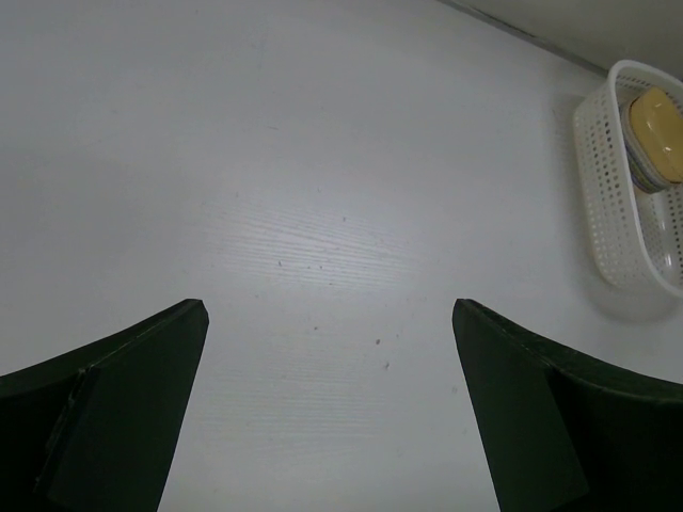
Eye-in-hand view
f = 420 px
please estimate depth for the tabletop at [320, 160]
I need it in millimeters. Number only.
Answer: 454
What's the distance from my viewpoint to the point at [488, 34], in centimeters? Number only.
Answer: 61.9
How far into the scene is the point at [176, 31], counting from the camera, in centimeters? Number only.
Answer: 41.9
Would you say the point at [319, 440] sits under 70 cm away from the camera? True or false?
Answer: True
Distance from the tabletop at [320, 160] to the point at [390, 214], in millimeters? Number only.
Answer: 98
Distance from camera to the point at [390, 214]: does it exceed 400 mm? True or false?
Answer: True
